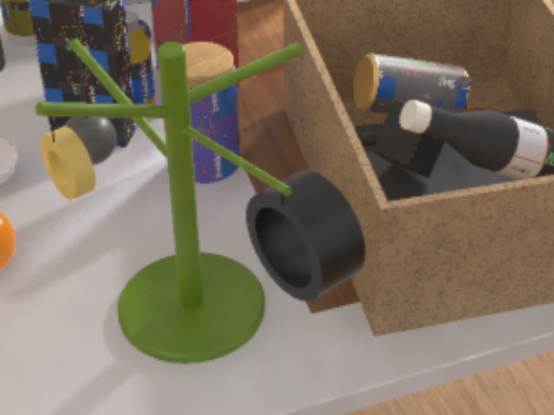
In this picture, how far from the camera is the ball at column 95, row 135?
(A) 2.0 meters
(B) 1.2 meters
B
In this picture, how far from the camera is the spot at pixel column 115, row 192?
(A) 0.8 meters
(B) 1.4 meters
B
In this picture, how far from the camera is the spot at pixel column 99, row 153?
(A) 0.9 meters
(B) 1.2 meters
B
